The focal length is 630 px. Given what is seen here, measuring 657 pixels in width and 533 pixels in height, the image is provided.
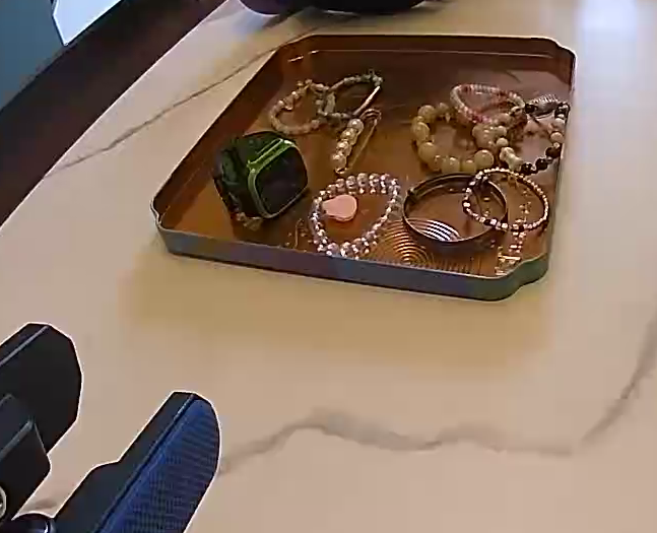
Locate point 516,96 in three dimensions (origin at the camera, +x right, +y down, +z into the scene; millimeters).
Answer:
(133, -123, 424)

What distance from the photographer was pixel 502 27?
515 mm

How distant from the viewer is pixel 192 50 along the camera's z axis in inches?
23.85

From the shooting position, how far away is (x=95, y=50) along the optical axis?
64.33 inches

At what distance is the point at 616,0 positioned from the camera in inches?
20.51

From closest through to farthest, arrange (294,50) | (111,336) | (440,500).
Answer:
(440,500)
(111,336)
(294,50)

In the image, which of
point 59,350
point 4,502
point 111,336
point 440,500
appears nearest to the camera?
point 4,502

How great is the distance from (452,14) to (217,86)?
231 mm

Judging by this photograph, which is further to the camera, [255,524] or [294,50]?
[294,50]

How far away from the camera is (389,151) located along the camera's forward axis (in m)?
0.421

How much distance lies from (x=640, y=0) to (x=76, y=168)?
54.8cm

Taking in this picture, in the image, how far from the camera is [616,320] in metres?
0.290

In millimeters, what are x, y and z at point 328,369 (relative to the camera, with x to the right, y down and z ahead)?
(-1, 51, 311)

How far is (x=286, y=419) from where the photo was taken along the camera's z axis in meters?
0.297

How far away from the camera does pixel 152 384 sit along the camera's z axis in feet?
1.078

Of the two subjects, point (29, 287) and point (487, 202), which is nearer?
point (487, 202)

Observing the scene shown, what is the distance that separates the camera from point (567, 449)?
252 millimetres

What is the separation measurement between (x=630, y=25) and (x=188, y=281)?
433 mm

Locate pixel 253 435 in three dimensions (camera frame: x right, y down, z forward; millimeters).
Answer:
(-39, 81, 295)

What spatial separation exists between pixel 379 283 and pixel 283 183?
3.79 inches

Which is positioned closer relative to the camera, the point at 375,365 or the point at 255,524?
the point at 255,524

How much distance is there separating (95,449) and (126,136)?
0.967 feet

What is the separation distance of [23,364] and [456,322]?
250 millimetres
